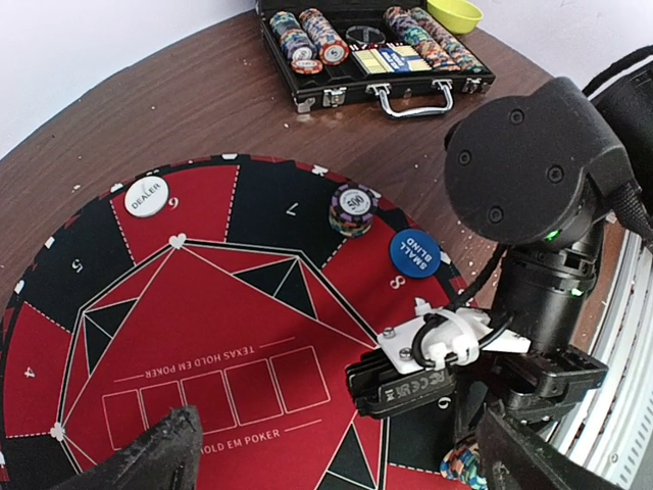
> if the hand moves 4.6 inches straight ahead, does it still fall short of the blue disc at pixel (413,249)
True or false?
True.
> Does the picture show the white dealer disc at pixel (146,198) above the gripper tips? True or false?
True.
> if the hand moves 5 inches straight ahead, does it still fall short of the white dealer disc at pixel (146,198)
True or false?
True.
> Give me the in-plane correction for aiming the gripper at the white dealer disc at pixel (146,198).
Left 8 inches, up 0 inches.
